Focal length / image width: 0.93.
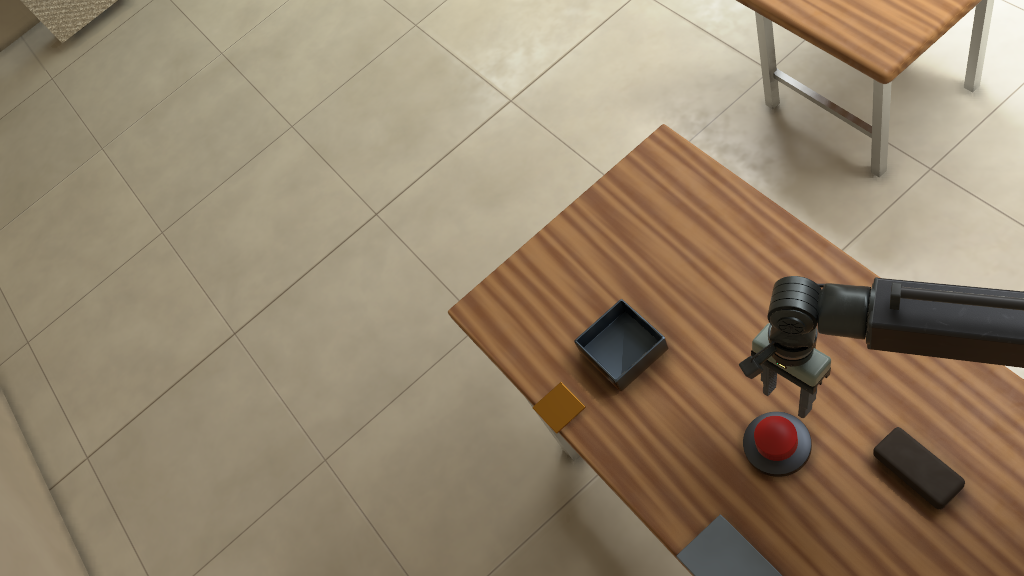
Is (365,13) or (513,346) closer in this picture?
(513,346)

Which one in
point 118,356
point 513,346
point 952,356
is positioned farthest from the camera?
point 118,356

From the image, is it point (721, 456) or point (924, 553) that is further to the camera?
point (721, 456)

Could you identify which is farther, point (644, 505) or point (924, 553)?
point (644, 505)

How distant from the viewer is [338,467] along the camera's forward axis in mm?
2740

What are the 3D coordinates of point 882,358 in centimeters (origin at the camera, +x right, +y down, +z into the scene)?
(62.4, 11.9, 160.5)

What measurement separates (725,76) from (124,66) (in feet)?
8.205

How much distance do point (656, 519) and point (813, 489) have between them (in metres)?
0.257

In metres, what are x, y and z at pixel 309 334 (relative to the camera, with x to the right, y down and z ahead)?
(-0.638, 0.147, 3.006)

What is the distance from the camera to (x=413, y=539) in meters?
2.563

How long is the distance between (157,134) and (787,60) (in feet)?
7.725

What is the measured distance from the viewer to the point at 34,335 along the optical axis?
11.040 ft

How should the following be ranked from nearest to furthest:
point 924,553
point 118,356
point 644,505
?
point 924,553
point 644,505
point 118,356

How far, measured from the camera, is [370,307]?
2987 mm

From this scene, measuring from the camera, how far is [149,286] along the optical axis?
3316 mm

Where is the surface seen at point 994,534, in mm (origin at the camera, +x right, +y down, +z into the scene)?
(721, 368, 1425)

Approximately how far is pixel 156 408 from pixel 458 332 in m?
1.026

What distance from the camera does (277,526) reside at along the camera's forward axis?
2705mm

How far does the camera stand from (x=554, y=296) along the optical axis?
1.857 meters

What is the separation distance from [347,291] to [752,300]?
64.20 inches

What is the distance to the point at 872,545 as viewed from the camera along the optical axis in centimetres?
146.7

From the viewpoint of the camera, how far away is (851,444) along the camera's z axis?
5.088ft

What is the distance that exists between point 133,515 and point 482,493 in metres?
1.108
